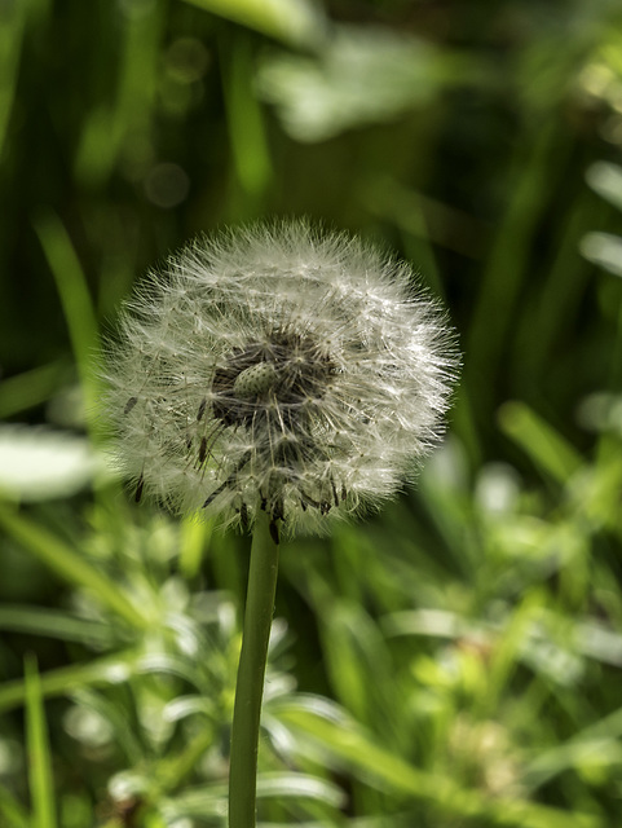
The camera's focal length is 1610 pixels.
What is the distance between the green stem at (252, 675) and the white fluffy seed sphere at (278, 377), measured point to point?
around 3.7cm
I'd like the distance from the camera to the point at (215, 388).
around 20.0cm
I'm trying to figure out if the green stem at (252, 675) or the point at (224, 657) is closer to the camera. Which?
the green stem at (252, 675)
